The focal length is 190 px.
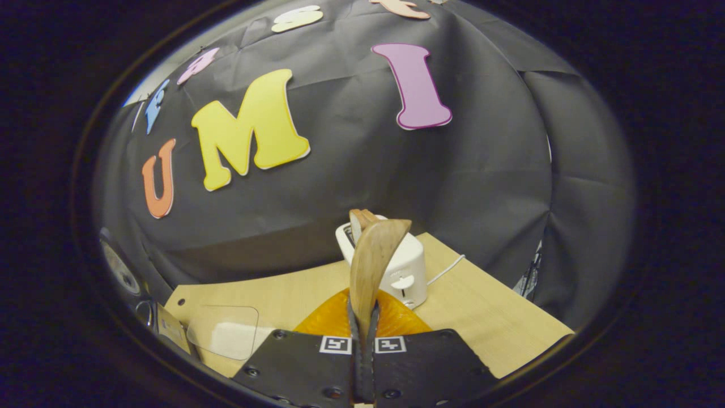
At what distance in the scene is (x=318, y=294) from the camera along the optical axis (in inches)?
16.63

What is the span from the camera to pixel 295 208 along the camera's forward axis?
0.44 metres

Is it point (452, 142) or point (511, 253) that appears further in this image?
point (511, 253)

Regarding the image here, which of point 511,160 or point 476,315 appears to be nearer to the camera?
point 476,315

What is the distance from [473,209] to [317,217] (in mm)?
440

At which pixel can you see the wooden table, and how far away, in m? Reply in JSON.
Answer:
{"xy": [493, 323], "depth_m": 0.215}

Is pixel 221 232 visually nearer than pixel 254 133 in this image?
No

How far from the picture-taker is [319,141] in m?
0.38

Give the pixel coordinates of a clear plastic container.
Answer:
(224, 331)

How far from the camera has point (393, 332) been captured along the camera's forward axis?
0.257 ft

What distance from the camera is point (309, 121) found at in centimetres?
35.6

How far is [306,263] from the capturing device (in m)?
0.53

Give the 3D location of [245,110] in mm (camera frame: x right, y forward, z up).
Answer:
(-286, 323, 313)

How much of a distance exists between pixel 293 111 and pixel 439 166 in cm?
39.2

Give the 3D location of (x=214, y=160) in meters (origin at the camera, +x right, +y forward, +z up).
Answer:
(-0.389, 0.363, 0.185)

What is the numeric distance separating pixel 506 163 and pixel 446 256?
0.35m

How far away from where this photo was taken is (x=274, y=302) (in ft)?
1.33

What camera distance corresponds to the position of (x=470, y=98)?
33.7cm

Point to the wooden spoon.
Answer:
(371, 266)

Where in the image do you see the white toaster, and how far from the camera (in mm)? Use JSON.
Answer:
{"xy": [403, 266], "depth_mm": 247}

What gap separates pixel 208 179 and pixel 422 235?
0.67m
